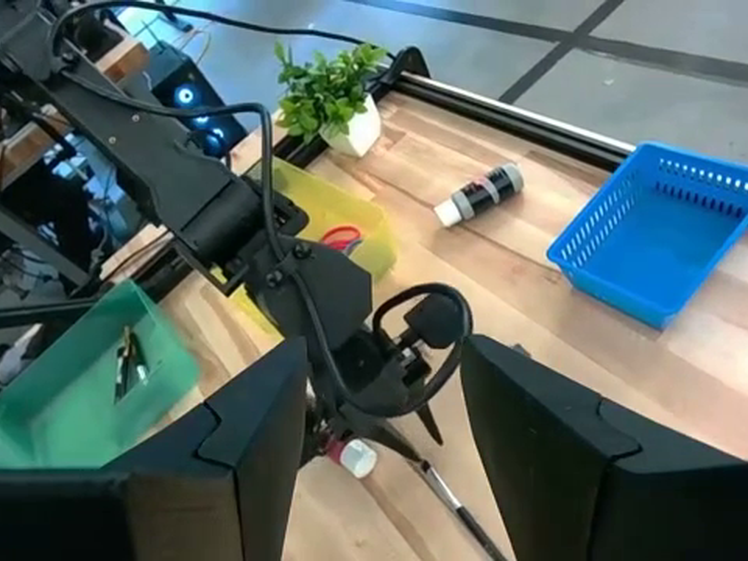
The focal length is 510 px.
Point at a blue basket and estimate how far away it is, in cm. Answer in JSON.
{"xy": [638, 250], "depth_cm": 47.1}
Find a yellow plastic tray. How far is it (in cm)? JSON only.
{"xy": [337, 209], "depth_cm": 64.9}
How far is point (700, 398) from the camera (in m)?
0.385
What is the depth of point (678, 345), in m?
0.413
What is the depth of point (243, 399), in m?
0.076
